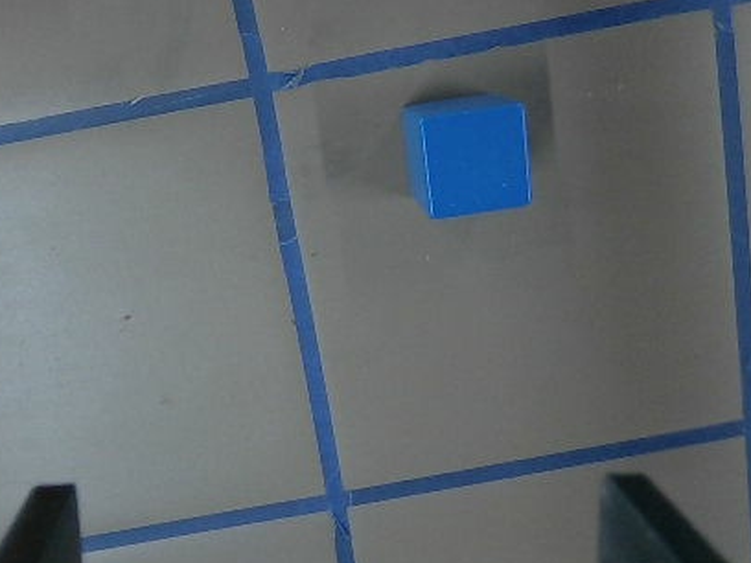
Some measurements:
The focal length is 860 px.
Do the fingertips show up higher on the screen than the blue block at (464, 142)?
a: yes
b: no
b
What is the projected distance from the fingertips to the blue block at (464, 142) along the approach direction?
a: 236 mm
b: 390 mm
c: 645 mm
a
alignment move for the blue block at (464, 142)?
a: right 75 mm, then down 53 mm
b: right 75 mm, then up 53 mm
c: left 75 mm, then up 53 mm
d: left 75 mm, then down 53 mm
b
